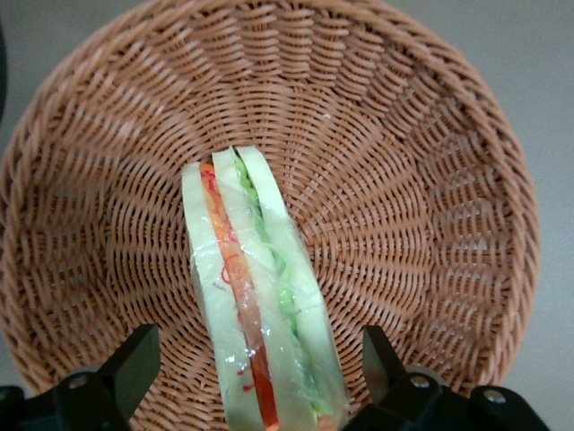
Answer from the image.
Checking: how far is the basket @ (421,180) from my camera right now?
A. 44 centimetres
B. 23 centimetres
B. 23 centimetres

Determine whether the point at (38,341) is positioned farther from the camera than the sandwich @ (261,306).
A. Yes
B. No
A. Yes

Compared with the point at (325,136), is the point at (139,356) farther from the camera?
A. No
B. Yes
A. No

